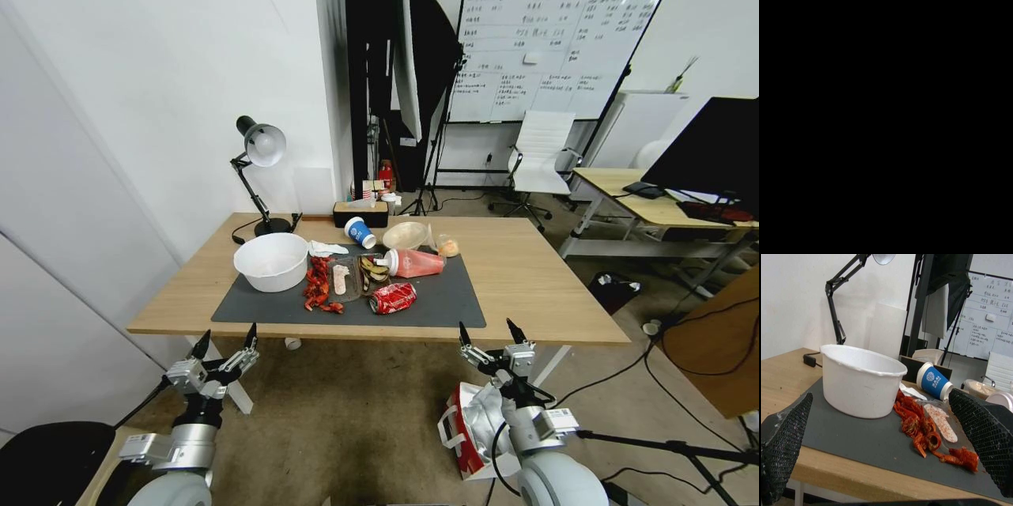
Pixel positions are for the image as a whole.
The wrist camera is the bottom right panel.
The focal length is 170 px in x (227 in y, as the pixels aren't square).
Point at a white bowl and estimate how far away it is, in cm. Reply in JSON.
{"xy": [862, 383], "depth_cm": 33.7}
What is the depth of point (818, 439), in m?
0.284
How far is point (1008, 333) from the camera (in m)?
2.325
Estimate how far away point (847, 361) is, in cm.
50.7
